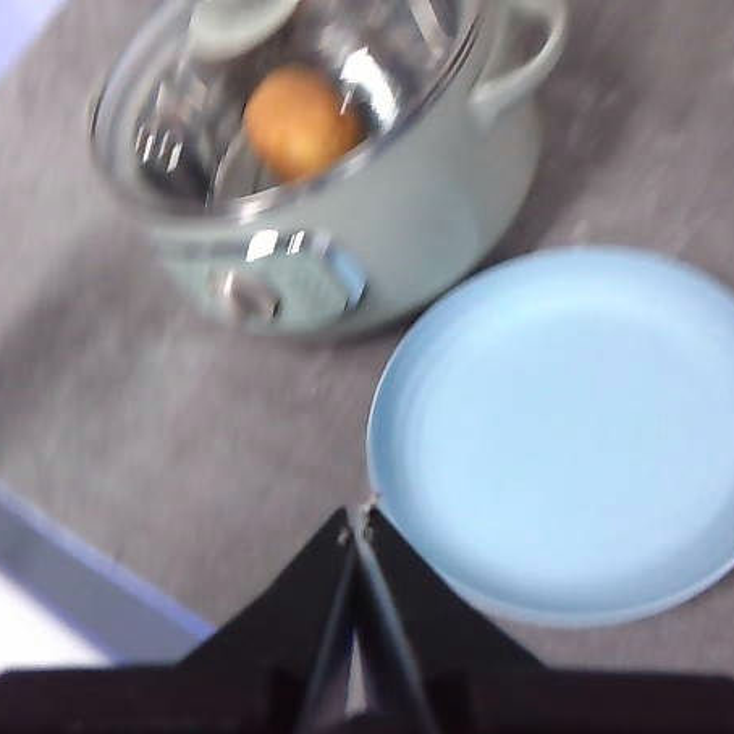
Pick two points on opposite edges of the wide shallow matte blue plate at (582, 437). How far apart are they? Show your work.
True size ≈ 19.7 cm
Edge pixels: (458, 288), (718, 578)
Size in the image = √((718 − 458)² + (578 − 288)²) = 389 px
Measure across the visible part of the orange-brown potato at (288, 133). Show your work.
True size ≈ 5.8 cm
Edge pixels: (262, 160), (333, 89)
Size in the image = √((333 − 262)² + (160 − 89)²) = 100 px
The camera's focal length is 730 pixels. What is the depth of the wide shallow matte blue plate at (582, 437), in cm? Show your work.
Distance from the camera = focal length × true size ÷ size in the image = 730 × 19.7 ÷ 389 = 37.0 cm
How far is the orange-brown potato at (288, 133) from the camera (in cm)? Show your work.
Distance from the camera = focal length × true size ÷ size in the image = 730 × 5.8 ÷ 100 = 42.3 cm
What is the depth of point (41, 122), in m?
0.737
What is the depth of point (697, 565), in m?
0.317
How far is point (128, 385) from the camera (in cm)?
51.5
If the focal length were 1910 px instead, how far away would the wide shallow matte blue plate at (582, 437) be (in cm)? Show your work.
Distance from the camera = focal length × true size ÷ size in the image = 1910 × 19.7 ÷ 389 = 96.7 cm
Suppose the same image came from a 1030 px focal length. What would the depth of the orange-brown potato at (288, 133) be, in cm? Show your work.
Distance from the camera = focal length × true size ÷ size in the image = 1030 × 5.8 ÷ 100 = 59.7 cm
